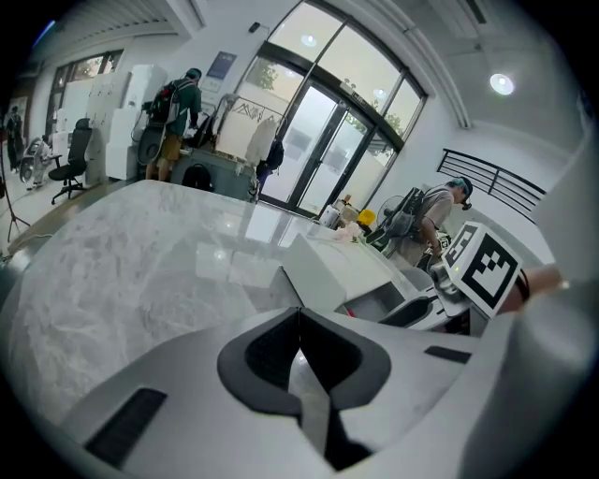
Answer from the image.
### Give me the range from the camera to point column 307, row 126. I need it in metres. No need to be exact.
About 2.2 metres.

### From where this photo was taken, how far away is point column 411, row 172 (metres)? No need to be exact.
Looks like 2.6 metres.

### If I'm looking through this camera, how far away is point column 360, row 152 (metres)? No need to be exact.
2.6 metres, roughly.

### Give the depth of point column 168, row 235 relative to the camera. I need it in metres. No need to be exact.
Roughly 0.2 metres.

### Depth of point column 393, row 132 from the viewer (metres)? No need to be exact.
The depth is 2.4 metres.

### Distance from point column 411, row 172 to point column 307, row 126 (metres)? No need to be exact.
About 2.6 metres.

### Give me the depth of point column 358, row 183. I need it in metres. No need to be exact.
About 3.0 metres.

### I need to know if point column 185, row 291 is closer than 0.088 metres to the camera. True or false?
false

